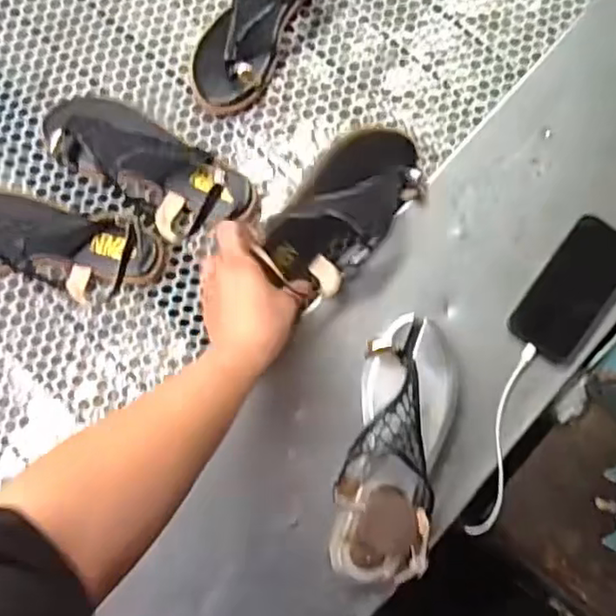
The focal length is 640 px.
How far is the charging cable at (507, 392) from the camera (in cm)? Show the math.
Opposite edges: (532, 343), (476, 536)
True size ≈ 19.7 cm
Apparent size = √((532 - 476)² + (536 - 343)²) = 201 px
Distance from the camera = focal length · true size / apparent size = 640 · 19.7 / 201 = 62.7 cm
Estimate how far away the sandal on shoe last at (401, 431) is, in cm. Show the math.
Opposite edges: (413, 312), (364, 583)
True size ≈ 25.5 cm
Apparent size = √((413 - 364)² + (583 - 312)²) = 275 px
Distance from the camera = focal length · true size / apparent size = 640 · 25.5 / 275 = 59.3 cm
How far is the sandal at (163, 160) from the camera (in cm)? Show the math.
Opposite edges: (60, 101), (237, 219)
True size ≈ 21.6 cm
Apparent size = √((237 - 60)² + (219 - 101)²) = 213 px
Distance from the camera = focal length · true size / apparent size = 640 · 21.6 / 213 = 64.9 cm
